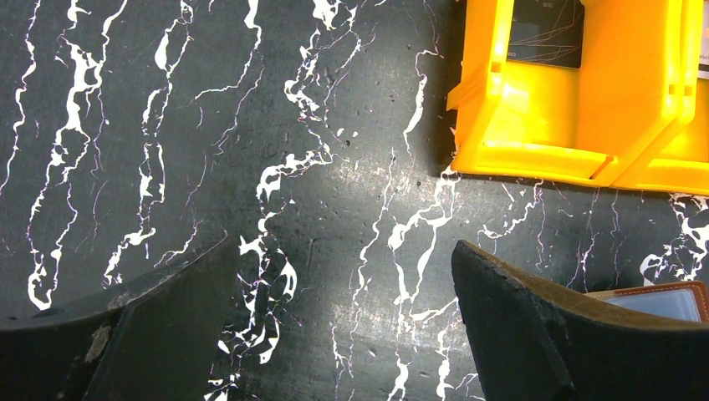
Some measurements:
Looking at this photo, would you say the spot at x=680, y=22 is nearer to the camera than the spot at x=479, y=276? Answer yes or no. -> No.
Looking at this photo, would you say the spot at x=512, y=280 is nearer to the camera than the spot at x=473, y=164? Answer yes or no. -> Yes.
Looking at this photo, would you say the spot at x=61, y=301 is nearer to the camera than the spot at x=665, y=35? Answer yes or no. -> No.
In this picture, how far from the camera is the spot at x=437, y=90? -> 28.7 centimeters.
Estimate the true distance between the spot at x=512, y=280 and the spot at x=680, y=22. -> 24.3 centimeters.
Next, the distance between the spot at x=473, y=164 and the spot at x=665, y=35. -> 13.7 centimeters.
